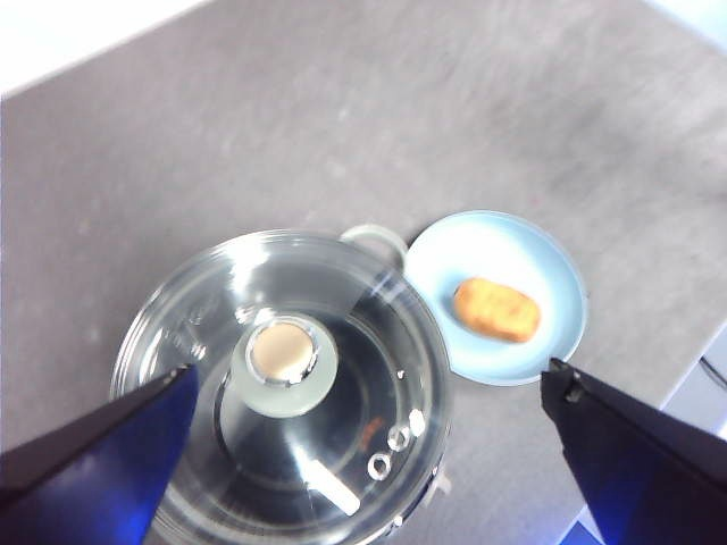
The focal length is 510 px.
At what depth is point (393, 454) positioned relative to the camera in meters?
0.38

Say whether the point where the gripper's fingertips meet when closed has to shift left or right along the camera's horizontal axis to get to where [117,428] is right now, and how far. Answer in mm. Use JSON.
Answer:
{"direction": "left", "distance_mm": 40}

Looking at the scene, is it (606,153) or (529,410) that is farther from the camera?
(606,153)

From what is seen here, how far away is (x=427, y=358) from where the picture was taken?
40.3 cm

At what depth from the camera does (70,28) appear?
0.65 metres

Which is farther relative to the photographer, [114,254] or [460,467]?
[114,254]

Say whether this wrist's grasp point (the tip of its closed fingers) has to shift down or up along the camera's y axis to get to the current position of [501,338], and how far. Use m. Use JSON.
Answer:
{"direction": "down", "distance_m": 0.039}

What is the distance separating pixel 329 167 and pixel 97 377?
0.35 meters

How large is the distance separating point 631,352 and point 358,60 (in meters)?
0.52

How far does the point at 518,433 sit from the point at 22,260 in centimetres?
54.8

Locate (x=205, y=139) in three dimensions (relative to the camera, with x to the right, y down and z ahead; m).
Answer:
(-0.209, -0.168, 0.646)

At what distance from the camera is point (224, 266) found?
1.370 ft

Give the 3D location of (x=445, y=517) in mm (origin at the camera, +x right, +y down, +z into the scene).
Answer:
(13, 43, 91)

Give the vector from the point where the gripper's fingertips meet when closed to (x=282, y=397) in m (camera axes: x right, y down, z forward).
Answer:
(-0.058, 0.054, 0.200)

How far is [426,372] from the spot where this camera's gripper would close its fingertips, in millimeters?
275

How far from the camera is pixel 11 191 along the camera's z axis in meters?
0.59

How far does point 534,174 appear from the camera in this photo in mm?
661

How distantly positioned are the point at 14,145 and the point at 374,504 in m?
0.59

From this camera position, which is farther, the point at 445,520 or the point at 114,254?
the point at 114,254

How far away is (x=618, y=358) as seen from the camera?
1.826 ft

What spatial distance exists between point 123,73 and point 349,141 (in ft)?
1.02

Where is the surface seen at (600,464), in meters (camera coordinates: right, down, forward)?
(0.041, 0.035, 0.094)

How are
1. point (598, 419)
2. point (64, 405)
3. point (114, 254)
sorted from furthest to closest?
point (114, 254), point (64, 405), point (598, 419)

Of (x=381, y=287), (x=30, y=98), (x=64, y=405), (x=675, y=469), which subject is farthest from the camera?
(x=30, y=98)

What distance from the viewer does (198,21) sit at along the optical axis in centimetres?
73.9

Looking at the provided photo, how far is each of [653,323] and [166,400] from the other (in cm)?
59.8

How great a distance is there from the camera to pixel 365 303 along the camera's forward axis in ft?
1.43
